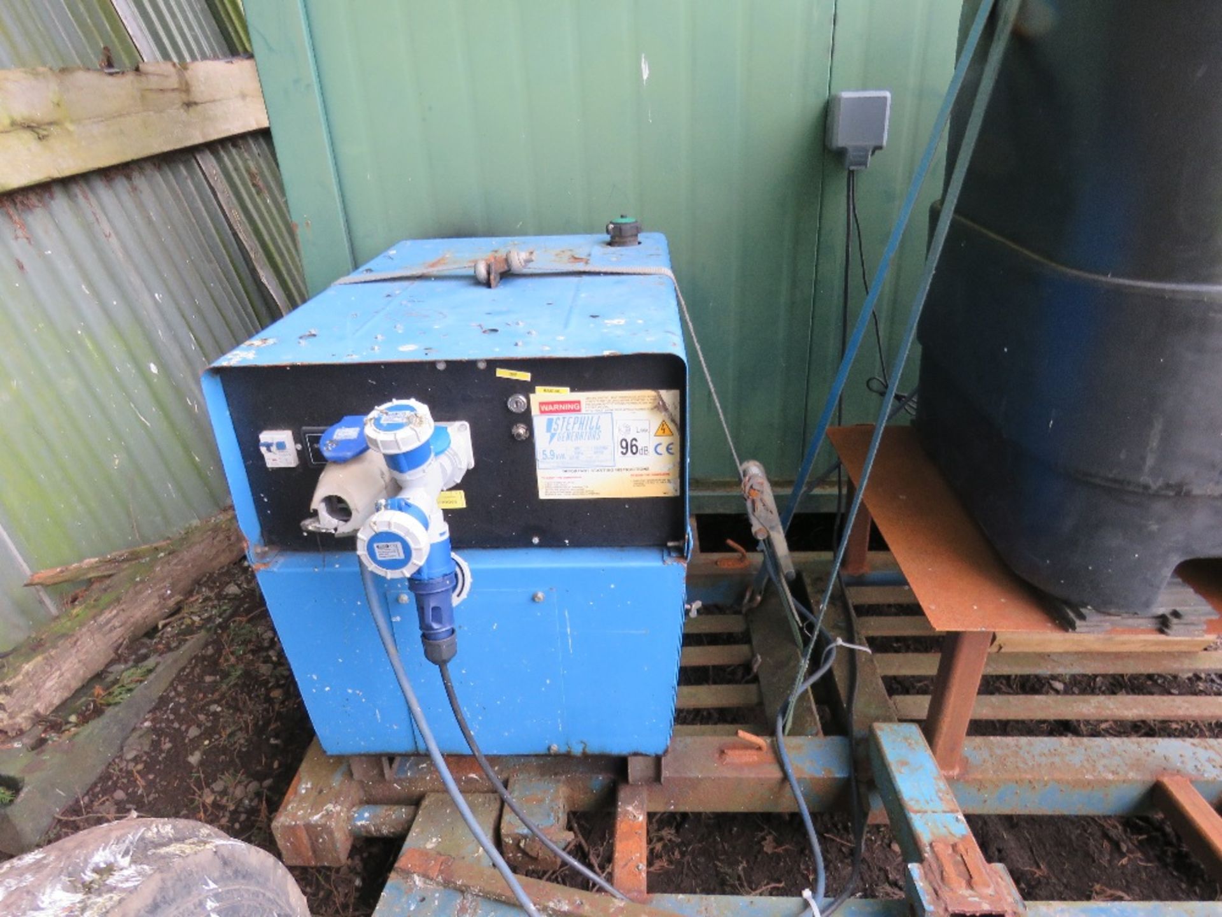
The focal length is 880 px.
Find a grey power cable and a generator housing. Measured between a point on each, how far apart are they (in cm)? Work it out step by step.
Grey power cable: at (508, 797), depth ≈ 105.5 cm
Generator housing: at (507, 512), depth ≈ 111.1 cm
Gap across the image ≈ 33.9 cm
Depth gap = 111.1 - 105.5 = 5.6 cm
Total distance = sqrt(gap across the image^2 + depth gap^2) = sqrt(33.9^2 + 5.6^2) = 34.4 cm
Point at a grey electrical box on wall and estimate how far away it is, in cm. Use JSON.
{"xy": [858, 123], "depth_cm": 151.8}
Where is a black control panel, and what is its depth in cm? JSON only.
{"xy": [489, 430], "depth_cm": 106.4}
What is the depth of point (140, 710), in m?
1.662
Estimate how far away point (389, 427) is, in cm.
87.6
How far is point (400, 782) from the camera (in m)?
1.301
